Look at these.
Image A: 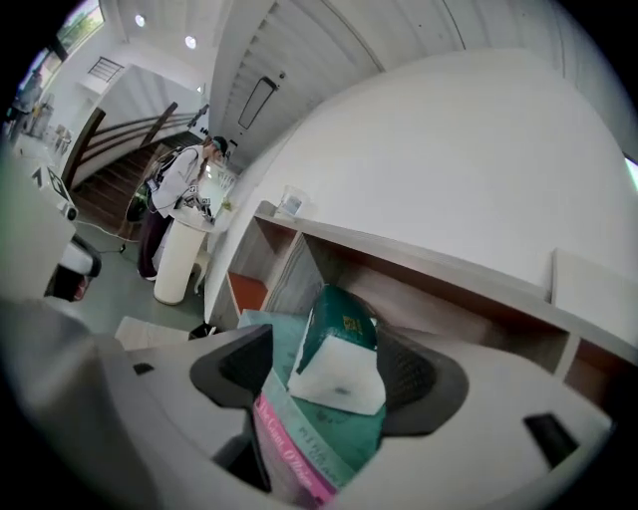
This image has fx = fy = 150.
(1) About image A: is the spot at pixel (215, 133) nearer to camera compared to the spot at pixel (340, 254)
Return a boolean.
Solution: False
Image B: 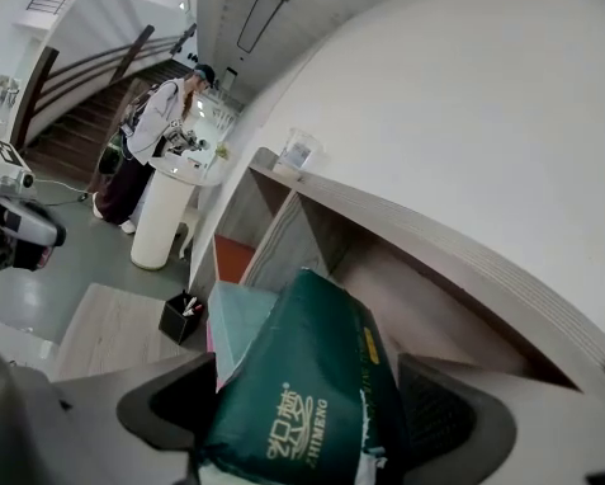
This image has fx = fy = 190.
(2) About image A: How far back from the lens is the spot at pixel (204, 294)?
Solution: Looks like 1.225 m.
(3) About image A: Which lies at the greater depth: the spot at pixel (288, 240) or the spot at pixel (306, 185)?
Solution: I think the spot at pixel (306, 185).
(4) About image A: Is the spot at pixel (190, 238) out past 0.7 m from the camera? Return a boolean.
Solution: True
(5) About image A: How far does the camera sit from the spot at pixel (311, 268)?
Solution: Looks like 0.259 m.
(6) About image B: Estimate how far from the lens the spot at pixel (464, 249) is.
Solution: About 0.170 m from the camera.
